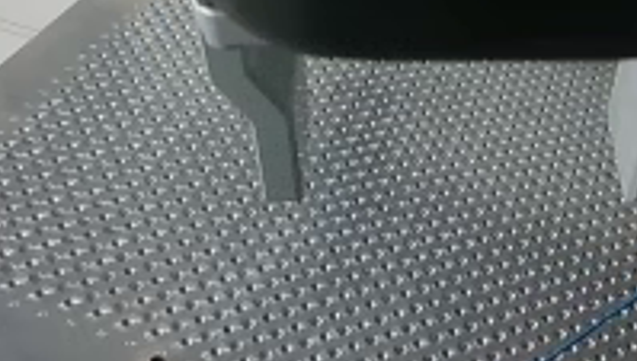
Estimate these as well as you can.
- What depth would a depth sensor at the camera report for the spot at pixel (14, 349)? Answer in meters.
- ~0.608 metres
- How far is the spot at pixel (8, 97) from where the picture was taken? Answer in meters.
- ~0.796 metres
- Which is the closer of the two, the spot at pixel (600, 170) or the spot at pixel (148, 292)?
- the spot at pixel (148, 292)
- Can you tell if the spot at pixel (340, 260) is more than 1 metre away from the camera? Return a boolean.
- false
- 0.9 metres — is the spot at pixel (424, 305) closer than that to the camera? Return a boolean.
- true
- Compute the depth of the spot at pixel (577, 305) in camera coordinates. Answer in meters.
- ~0.694 metres
